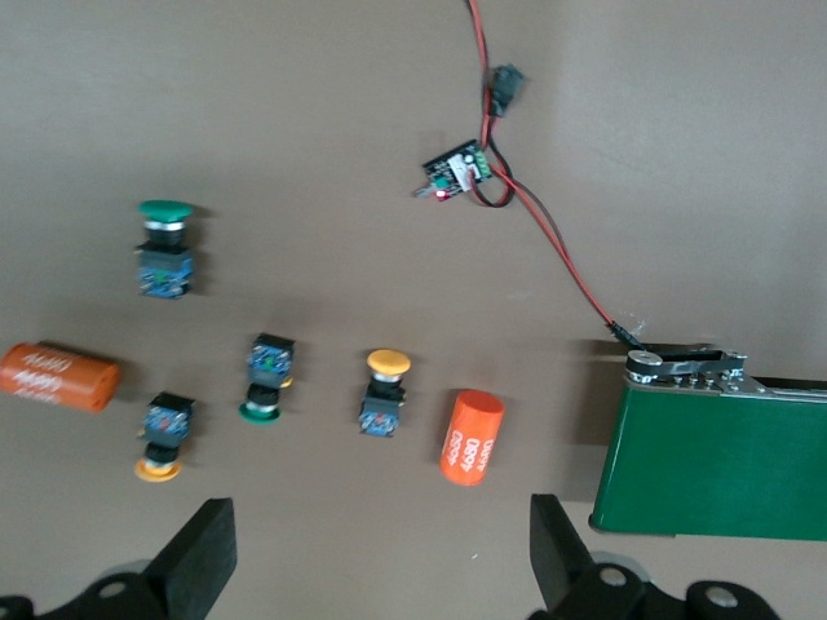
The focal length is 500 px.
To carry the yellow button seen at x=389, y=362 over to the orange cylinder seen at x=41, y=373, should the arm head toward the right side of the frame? no
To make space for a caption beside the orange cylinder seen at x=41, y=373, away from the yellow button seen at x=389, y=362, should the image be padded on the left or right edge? left
